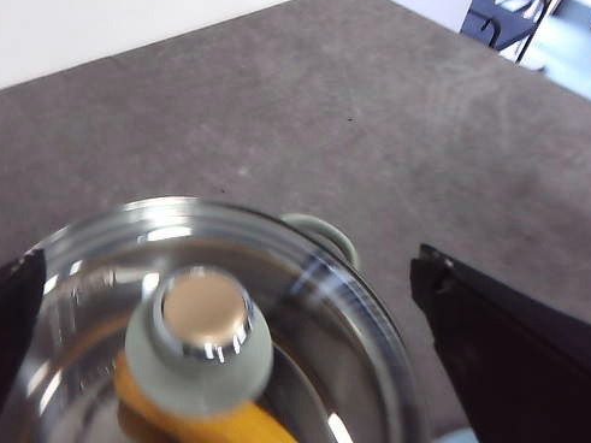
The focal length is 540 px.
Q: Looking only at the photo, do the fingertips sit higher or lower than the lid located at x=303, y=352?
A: higher
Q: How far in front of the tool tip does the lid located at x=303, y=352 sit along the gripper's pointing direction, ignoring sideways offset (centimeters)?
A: 18.5 centimetres
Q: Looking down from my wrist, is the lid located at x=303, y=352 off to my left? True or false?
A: false
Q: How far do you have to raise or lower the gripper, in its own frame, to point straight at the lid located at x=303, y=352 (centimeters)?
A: down: 18.3 centimetres
